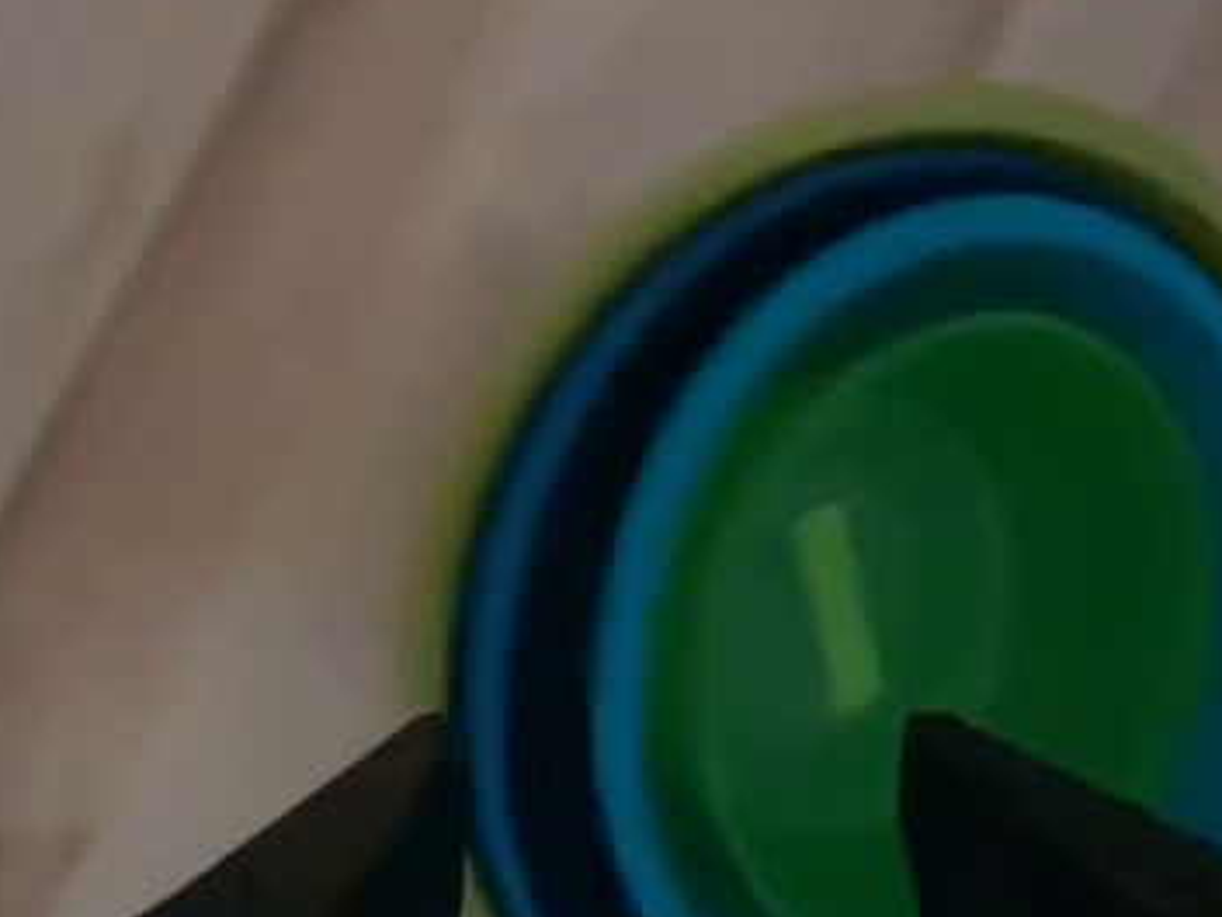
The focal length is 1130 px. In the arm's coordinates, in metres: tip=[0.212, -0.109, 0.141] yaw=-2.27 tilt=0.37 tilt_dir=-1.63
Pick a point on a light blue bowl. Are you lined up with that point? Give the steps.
Light blue bowl: pixel (647, 585)
Where the gripper would land: (545, 642)
Error right in the picture ≈ 0.015 m
Error up in the picture ≈ 0.009 m
Picture right, in the arm's axes = (cos(yaw), sin(yaw)) = (cos(-2.27), sin(-2.27)) = (-0.644, -0.765)
Picture up, in the arm's axes = (-sin(yaw), cos(yaw)) = (0.765, -0.644)
Move = error right × picture right + error up × picture up = 0.015 × (-0.644, -0.765) + 0.009 × (0.765, -0.644) = (-0.003, -0.017) m
New position = tip + move = (0.212, -0.109) + (-0.003, -0.017) = (0.209, -0.126) m
Distance to move = √((-0.003)² + (-0.017)²) = 0.017 m
Lined up (within 0.02 m)? 0.017 < 0.02, so yes
